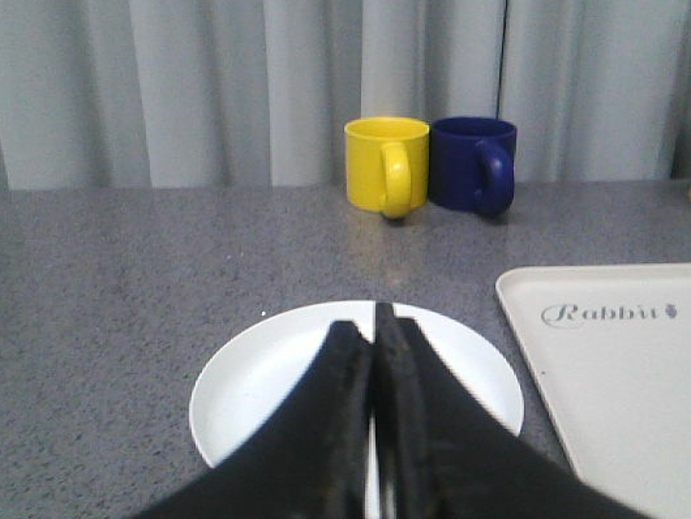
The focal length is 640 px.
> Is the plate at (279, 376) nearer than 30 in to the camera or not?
Yes
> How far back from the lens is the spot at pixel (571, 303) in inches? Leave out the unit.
18.8
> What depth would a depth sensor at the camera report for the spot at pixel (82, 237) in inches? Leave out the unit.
24.3
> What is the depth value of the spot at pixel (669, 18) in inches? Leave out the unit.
25.1
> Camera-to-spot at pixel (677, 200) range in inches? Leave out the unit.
26.4
